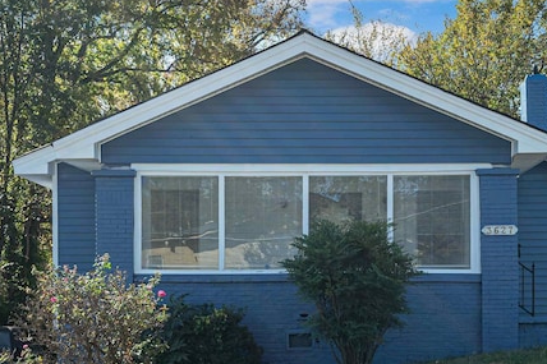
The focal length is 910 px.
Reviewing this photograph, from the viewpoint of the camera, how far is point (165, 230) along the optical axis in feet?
45.9

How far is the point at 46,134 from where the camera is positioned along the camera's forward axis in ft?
78.7

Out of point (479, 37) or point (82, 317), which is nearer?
point (82, 317)

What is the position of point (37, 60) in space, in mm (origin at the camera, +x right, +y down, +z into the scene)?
(-6070, -3124, 23673)

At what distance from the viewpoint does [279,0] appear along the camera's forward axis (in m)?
31.2

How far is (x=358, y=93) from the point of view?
1385cm

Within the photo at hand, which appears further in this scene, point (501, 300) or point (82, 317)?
point (501, 300)

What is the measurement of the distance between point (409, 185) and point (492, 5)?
65.8ft

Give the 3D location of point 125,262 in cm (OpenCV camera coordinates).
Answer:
(-223, 122, 1375)

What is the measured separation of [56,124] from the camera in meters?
24.5

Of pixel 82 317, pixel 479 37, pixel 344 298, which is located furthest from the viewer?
pixel 479 37

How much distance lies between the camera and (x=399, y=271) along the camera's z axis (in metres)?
12.2

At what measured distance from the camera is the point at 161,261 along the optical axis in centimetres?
1399

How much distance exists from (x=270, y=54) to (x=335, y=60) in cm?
98

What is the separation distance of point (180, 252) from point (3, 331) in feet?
20.2

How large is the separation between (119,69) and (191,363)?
681 inches

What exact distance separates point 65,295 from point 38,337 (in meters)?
0.54

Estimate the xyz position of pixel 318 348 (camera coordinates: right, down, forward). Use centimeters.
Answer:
(69, 254, 1377)

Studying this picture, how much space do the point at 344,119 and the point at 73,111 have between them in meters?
12.5

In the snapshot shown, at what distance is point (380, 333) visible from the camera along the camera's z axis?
12.2m

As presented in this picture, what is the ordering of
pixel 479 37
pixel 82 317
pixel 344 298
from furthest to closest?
1. pixel 479 37
2. pixel 344 298
3. pixel 82 317

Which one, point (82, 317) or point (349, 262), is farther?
point (349, 262)

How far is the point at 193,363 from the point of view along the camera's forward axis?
12448 mm
